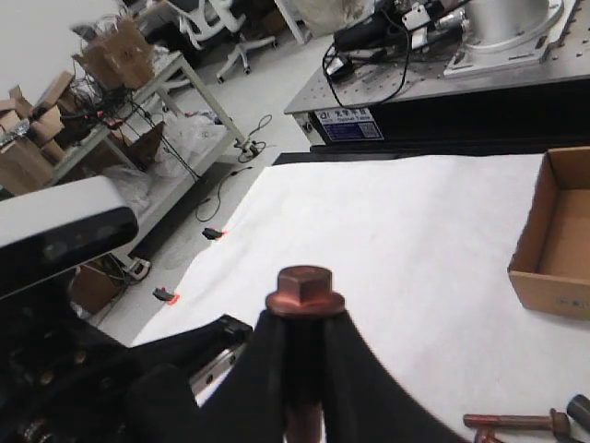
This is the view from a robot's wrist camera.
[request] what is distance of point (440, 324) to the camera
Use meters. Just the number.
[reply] 0.426
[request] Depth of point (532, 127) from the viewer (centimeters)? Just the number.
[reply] 55.5
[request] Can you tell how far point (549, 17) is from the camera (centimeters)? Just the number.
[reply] 54.8
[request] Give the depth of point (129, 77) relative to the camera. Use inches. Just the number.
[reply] 90.3
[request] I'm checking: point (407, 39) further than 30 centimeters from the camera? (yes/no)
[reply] Yes
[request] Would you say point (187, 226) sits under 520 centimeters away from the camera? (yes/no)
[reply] Yes
